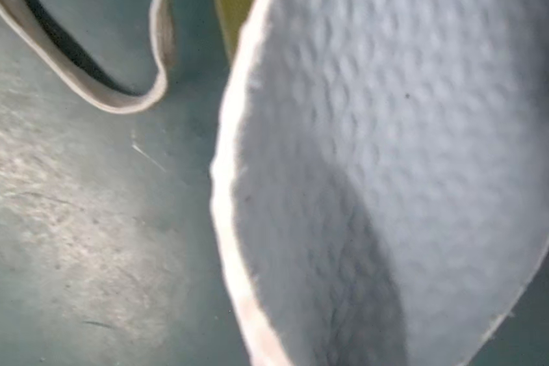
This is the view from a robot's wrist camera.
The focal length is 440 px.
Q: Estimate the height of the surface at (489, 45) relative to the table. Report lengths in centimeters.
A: ~7 centimetres
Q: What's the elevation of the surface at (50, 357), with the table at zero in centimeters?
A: ~0 centimetres
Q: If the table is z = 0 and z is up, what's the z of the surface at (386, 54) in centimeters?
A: ~8 centimetres
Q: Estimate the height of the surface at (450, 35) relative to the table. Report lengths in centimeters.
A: ~7 centimetres
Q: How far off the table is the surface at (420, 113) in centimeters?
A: ~8 centimetres
